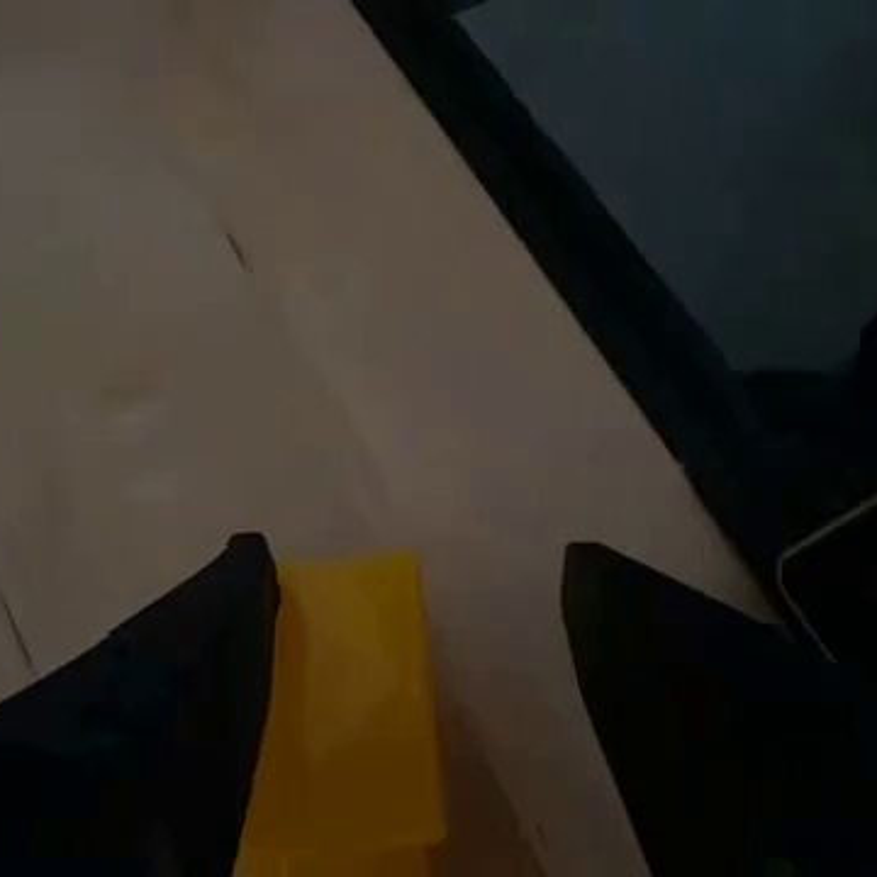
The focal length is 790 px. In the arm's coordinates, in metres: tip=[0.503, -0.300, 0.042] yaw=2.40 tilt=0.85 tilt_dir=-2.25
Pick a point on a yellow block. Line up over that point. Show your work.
Yellow block: pixel (352, 707)
Where the gripper would land: (431, 638)
Error right in the picture ≈ -0.012 m
Error up in the picture ≈ -0.015 m
Picture right, in the arm's axes = (cos(yaw), sin(yaw)) = (cos(2.40), sin(2.40)) = (-0.737, 0.675)
Picture up, in the arm's axes = (-sin(yaw), cos(yaw)) = (-0.675, -0.737)
Move = error right × picture right + error up × picture up = -0.012 × (-0.737, 0.675) + (-0.015) × (-0.675, -0.737) = (0.019, 0.003) m
Target = tip + move = (0.503, -0.300) + (0.019, 0.003) = (0.522, -0.297) m
Length of the move = √(0.019² + 0.003²) = 0.019 m
Lined up already (within 0.02 m)? 0.019 < 0.02, so yes
